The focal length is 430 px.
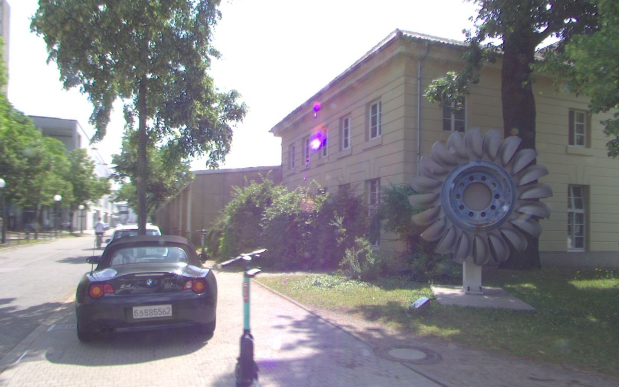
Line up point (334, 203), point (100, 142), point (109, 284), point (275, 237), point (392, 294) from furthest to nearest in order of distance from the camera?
point (334, 203) → point (275, 237) → point (100, 142) → point (392, 294) → point (109, 284)

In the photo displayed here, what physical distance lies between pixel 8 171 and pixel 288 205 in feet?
70.9

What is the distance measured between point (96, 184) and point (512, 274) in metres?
52.2

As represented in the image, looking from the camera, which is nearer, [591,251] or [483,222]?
[483,222]

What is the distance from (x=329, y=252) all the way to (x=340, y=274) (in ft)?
8.40

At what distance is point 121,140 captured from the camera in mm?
22635

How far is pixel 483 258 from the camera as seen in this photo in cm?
781

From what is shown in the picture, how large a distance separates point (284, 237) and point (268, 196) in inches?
74.6

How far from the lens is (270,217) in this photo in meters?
14.4

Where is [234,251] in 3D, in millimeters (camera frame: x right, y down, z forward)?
(-2616, 1927, 14535)

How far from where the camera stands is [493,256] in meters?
8.22

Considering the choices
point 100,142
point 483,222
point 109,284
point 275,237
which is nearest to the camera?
point 109,284

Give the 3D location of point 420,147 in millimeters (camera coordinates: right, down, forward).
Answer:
(4013, -1602, 15749)

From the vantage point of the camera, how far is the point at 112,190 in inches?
2193

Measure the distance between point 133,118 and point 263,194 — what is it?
5950 millimetres

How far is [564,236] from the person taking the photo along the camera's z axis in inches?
719

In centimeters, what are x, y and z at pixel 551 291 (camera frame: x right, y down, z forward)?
(549, 213, 981)

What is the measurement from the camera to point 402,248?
15339 millimetres

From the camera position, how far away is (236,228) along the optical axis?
14.9m

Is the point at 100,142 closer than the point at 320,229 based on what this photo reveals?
Yes

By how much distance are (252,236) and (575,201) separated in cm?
1489

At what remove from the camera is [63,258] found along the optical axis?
18899 millimetres

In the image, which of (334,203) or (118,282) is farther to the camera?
(334,203)
